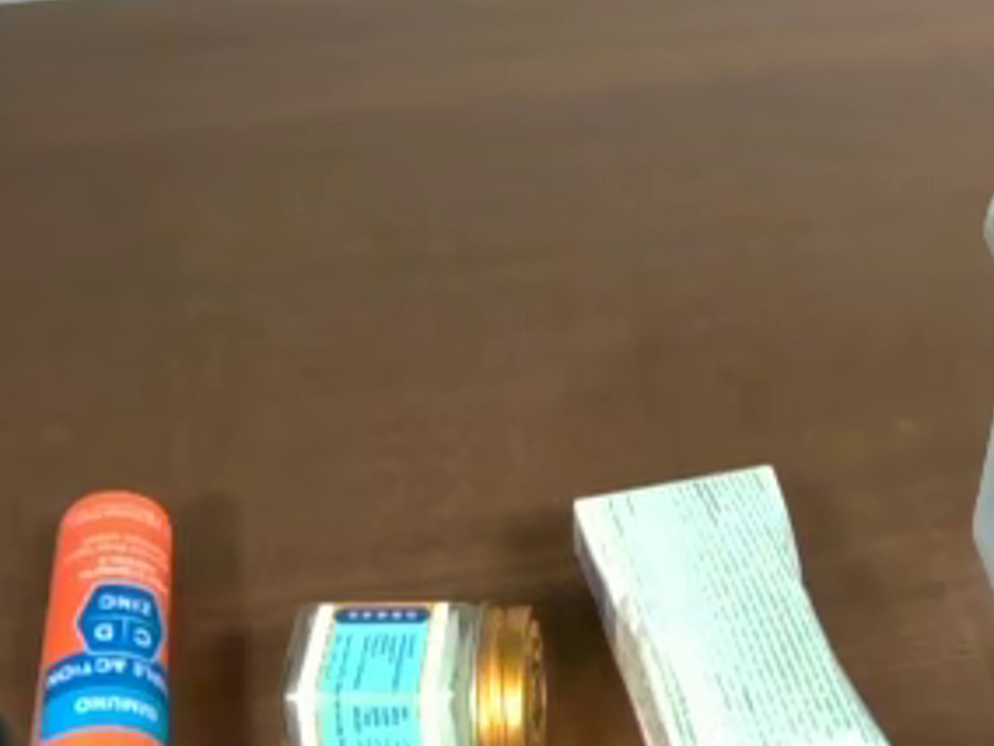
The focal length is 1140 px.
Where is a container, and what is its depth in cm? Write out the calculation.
Location: (414, 670)
Endpoints: (285, 700), (544, 700)
Span in the image = 544 - 285 = 259 px
Real span ≈ 5.3 cm
Distance from the camera = focal length * real span / span in the image = 1140 * 5.3 / 259 = 23.3 cm
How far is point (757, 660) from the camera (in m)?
0.239
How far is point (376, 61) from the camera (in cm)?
51.5
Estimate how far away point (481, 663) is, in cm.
23.3
